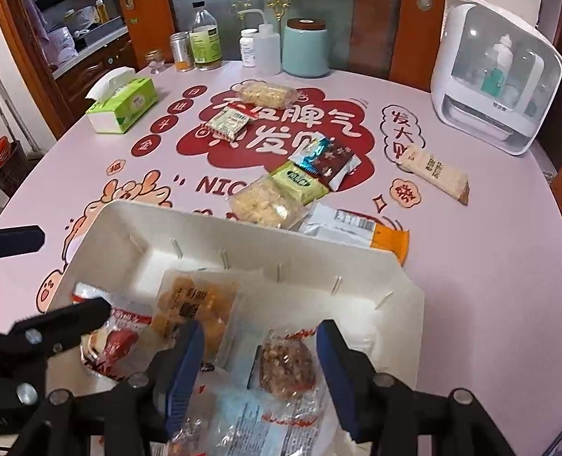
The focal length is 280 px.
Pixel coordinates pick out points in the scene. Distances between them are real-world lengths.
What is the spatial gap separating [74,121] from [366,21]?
1379 mm

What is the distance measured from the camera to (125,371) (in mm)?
189

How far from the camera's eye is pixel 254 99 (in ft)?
1.648

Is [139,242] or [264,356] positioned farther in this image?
[139,242]

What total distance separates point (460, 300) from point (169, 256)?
1.174ft

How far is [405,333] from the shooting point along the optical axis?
0.665 ft

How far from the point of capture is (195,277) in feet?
0.862

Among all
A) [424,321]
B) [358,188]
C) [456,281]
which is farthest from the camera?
[358,188]

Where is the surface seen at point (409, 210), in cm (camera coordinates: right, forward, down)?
(17.8, 36.1, -2.7)

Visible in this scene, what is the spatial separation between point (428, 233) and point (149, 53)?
31.84 inches

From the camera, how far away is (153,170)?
0.409 metres

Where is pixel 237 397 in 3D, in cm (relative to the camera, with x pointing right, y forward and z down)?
(-3.5, 20.0, 14.0)

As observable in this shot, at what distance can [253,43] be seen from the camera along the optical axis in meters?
0.556

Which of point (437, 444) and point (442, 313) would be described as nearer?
point (437, 444)

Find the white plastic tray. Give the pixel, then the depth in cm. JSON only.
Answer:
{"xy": [351, 265], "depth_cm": 24.8}

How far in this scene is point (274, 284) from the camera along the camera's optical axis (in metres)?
0.294

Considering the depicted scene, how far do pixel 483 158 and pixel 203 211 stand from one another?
53.2 cm

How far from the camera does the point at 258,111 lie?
19.66 inches
